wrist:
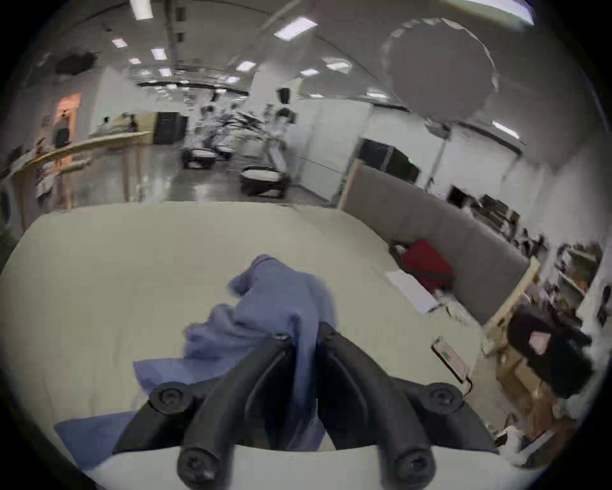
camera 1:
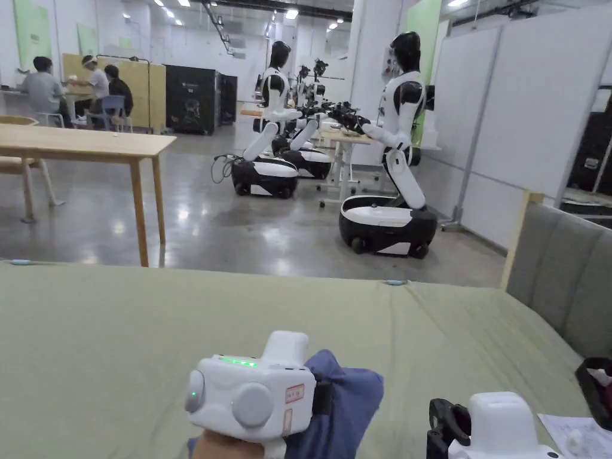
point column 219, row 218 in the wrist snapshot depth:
0.76 meters
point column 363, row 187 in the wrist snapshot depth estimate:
1.02 meters
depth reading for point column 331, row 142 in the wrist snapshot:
2.57 meters
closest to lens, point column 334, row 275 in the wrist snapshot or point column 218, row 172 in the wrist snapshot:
Point column 334, row 275 in the wrist snapshot
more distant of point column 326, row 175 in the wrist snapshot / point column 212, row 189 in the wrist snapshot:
Point column 326, row 175 in the wrist snapshot
